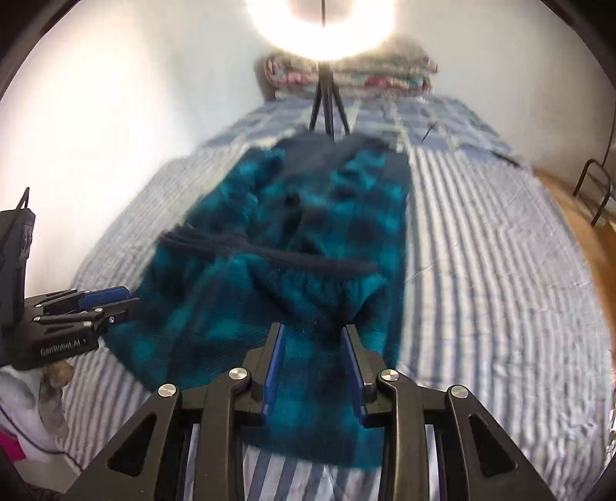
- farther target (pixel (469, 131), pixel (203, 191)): pixel (469, 131)
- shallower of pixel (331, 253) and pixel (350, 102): pixel (331, 253)
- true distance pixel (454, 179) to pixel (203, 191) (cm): 47.6
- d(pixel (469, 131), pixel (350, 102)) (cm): 43.9
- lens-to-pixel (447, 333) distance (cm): 20.4
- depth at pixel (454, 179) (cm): 35.8
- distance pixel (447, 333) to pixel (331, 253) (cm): 14.3
